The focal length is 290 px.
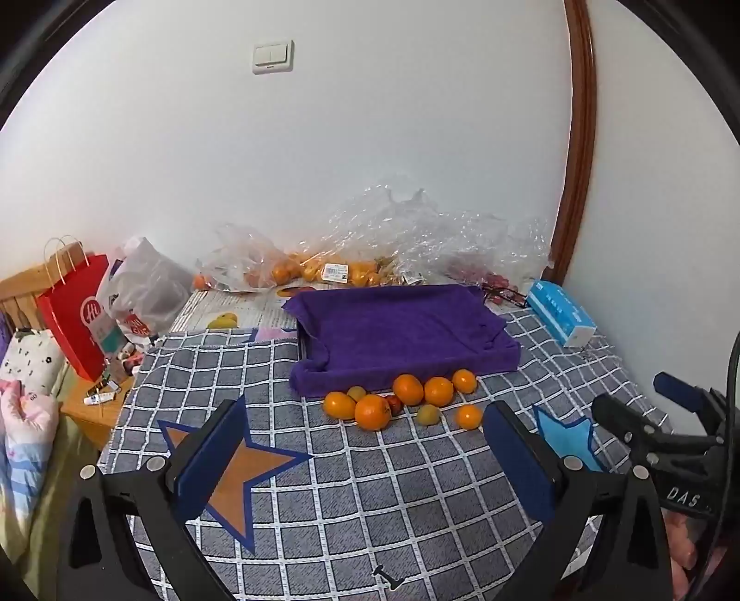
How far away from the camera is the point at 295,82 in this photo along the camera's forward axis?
16.86 inches

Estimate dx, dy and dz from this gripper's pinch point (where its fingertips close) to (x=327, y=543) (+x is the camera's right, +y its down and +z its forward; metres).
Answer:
(-0.035, 0.170, 0.072)

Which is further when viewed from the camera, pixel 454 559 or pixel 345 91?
pixel 345 91

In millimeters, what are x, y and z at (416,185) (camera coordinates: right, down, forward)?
(116, -314, 593)

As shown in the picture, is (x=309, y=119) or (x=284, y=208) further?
(x=284, y=208)

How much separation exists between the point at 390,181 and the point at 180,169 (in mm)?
497

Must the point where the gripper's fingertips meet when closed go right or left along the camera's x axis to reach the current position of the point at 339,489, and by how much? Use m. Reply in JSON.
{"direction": "left", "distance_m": 0.026}

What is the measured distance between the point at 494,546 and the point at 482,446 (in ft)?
0.41

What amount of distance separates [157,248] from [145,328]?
217 mm

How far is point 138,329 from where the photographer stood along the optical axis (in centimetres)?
53.4

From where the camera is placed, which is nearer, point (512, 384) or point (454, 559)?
point (454, 559)

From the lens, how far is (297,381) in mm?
343

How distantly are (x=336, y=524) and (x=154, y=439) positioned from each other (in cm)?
24.0

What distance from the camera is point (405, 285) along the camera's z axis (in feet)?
1.76

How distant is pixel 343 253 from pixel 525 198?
513 millimetres

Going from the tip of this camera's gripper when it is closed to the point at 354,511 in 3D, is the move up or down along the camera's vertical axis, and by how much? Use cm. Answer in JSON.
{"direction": "down", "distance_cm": 14.9}

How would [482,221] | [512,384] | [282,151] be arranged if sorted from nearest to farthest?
[512,384], [482,221], [282,151]

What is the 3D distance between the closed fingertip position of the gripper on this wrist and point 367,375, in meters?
0.23

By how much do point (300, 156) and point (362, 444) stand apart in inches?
22.06

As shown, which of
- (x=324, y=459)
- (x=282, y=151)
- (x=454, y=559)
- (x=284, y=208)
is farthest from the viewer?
(x=284, y=208)

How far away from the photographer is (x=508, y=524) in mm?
213

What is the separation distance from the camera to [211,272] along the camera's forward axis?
49.7 cm

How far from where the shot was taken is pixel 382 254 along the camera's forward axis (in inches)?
23.77

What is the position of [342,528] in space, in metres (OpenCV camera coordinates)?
(-0.022, 0.194, 0.216)

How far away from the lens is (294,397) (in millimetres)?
345

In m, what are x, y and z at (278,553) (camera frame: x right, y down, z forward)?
(-0.081, 0.213, 0.188)

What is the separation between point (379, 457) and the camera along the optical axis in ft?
0.94
